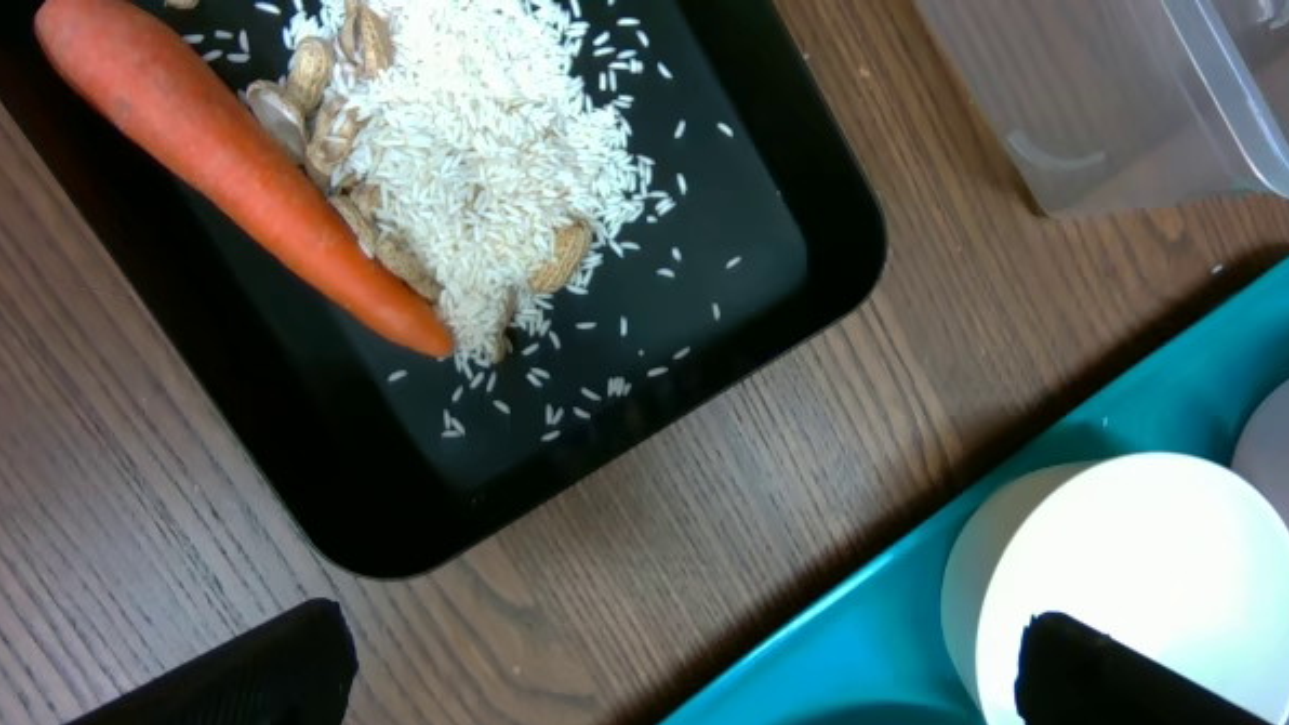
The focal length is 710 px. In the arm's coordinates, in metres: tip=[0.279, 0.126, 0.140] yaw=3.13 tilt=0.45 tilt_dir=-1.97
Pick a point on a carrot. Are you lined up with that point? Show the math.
Carrot: at (126, 61)
Spot straight below the gripper: (607, 471)
Gap right in the picture: about -0.127 m
Gap up in the picture: about 0.114 m
Picture right, in the arm's axes = (cos(yaw), sin(yaw)) = (cos(3.13), sin(3.13)) = (-1.000, 0.012)
Picture up, in the arm's axes = (-sin(yaw), cos(yaw)) = (-0.012, -1.000)
Move = gap right * picture right + gap up * picture up = -0.127 * (-1.000, 0.012) + 0.114 * (-0.012, -1.000) = (0.126, -0.116) m
Goal = tip + move = (0.279, 0.126) + (0.126, -0.116) = (0.405, 0.010) m
Distance to move = sqrt(0.126^2 + (-0.116)^2) = 0.171 m
Lined up (within 0.02 m)? 0.171 >= 0.02, so no
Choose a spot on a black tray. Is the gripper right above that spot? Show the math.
Black tray: at (394, 494)
Spot straight below the gripper: (607, 471)
Gap right in the picture: about -0.068 m
Gap up in the picture: about -0.007 m
Picture right, in the arm's axes = (cos(yaw), sin(yaw)) = (cos(3.13), sin(3.13)) = (-1.000, 0.012)
Picture up, in the arm's axes = (-sin(yaw), cos(yaw)) = (-0.012, -1.000)
Move = gap right * picture right + gap up * picture up = -0.068 * (-1.000, 0.012) + (-0.007) * (-0.012, -1.000) = (0.068, 0.006) m
Goal = tip + move = (0.279, 0.126) + (0.068, 0.006) = (0.347, 0.132) m
Distance to move = sqrt(0.068^2 + 0.006^2) = 0.068 m
Lined up (within 0.02 m)? 0.068 >= 0.02, so no
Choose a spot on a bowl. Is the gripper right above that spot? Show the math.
Bowl: at (1134, 542)
Spot straight below the gripper: (607, 471)
Gap right in the picture: about 0.189 m
Gap up in the picture: about -0.026 m
Picture right, in the arm's axes = (cos(yaw), sin(yaw)) = (cos(3.13), sin(3.13)) = (-1.000, 0.012)
Picture up, in the arm's axes = (-sin(yaw), cos(yaw)) = (-0.012, -1.000)
Move = gap right * picture right + gap up * picture up = 0.189 * (-1.000, 0.012) + (-0.026) * (-0.012, -1.000) = (-0.189, 0.028) m
Goal = tip + move = (0.279, 0.126) + (-0.189, 0.028) = (0.090, 0.154) m
Distance to move = sqrt((-0.189)^2 + 0.028^2) = 0.191 m
Lined up (within 0.02 m)? 0.191 >= 0.02, so no
